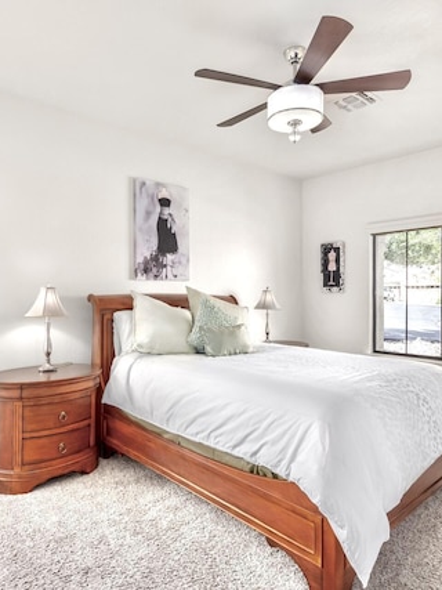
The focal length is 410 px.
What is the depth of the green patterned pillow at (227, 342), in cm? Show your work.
Edges: (203, 344), (250, 337)
Real span ~ 34.4 cm
Span in pixels = sqrt((250 - 203)**2 + (344 - 337)**2) = 48 px
Depth = focal length * real span / span in pixels = 410 * 34.4 / 48 = 293.8 cm
